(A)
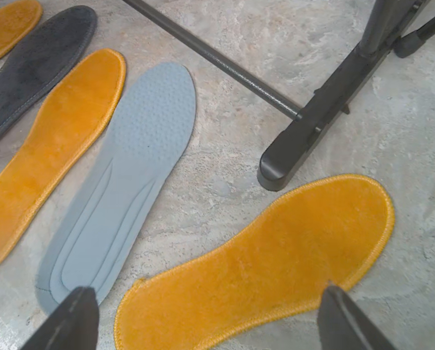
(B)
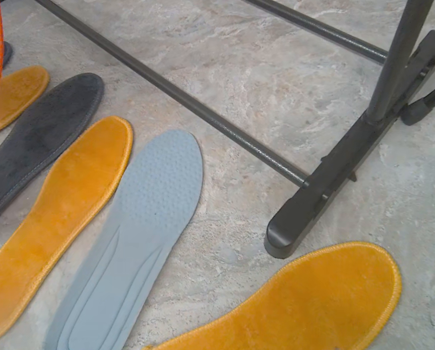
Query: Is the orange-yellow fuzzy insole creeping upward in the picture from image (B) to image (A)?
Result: yes
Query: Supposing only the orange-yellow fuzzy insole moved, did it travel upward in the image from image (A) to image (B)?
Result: no
